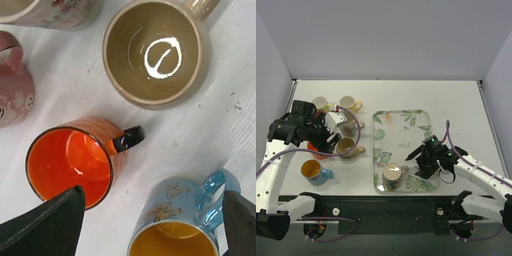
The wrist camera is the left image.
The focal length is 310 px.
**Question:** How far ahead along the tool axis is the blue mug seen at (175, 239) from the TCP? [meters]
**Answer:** Roughly 0.081 meters.

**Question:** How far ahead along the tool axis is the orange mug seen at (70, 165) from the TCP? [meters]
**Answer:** Roughly 0.136 meters.

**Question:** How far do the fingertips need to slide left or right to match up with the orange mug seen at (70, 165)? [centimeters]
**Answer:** 10.2 centimeters left, roughly.

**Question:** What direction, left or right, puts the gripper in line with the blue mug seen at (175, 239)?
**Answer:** Pretty sure it's right.

